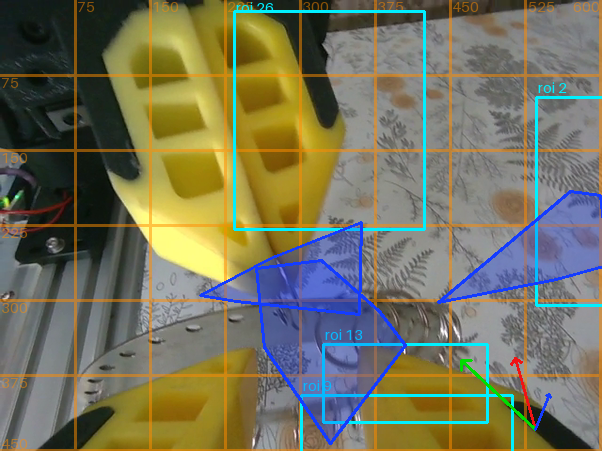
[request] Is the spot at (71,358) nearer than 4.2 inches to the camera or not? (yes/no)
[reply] No
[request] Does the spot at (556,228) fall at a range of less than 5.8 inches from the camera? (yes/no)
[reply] No
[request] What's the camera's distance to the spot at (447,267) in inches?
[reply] About 11.3 inches
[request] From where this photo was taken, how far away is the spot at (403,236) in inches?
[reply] About 12.1 inches
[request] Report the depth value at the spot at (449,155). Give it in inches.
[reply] About 14.3 inches
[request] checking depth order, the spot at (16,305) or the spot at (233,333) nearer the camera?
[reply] The spot at (233,333)
